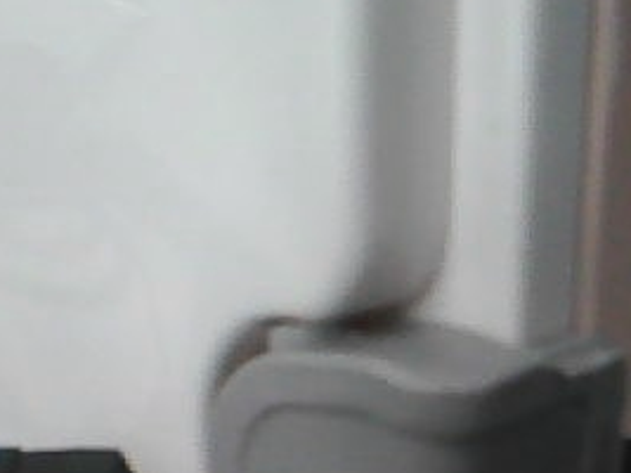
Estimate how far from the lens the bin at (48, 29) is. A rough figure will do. 10cm
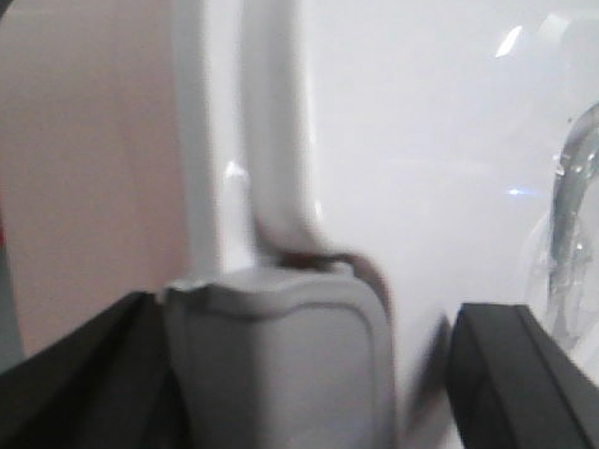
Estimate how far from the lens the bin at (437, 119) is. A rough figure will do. 11cm
